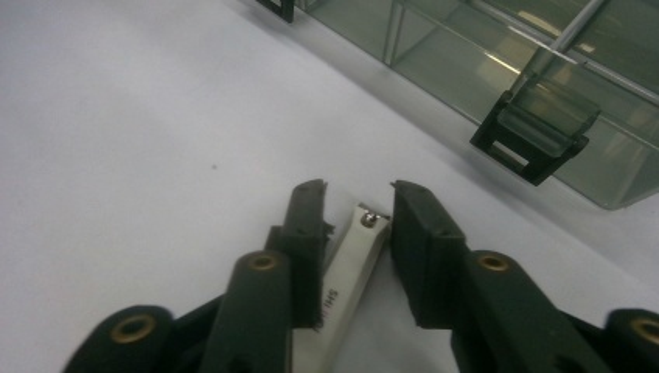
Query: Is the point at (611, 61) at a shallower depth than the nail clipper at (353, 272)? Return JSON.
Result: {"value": false}
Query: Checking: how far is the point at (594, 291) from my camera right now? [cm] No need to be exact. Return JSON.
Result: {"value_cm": 10}
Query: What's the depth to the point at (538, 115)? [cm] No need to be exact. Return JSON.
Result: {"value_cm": 10}
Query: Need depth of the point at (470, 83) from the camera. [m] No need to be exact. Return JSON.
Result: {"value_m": 0.13}
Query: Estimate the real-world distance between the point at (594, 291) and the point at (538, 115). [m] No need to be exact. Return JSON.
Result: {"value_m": 0.06}
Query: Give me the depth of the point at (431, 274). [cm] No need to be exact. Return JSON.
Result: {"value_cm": 7}
